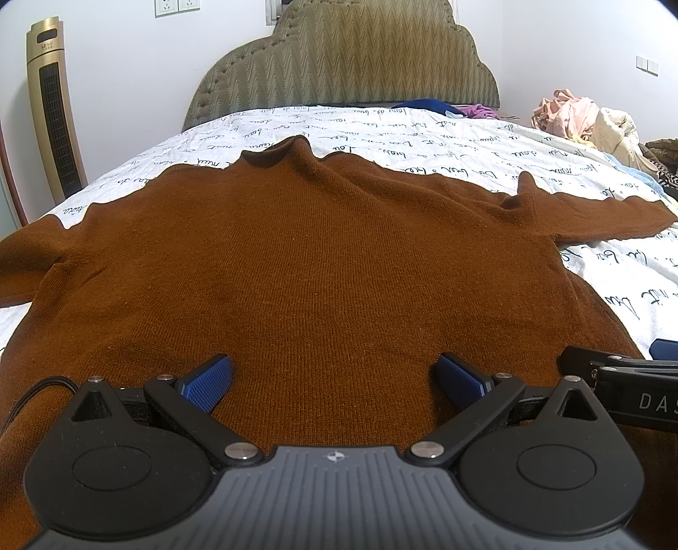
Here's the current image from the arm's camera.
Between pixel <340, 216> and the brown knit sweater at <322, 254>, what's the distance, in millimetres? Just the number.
50

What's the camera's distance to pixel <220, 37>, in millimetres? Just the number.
856

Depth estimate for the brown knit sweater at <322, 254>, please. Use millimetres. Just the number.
200

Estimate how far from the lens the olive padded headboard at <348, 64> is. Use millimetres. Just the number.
1147

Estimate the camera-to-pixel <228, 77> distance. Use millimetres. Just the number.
928

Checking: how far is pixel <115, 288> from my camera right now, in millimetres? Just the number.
166

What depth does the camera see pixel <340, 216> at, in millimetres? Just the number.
236

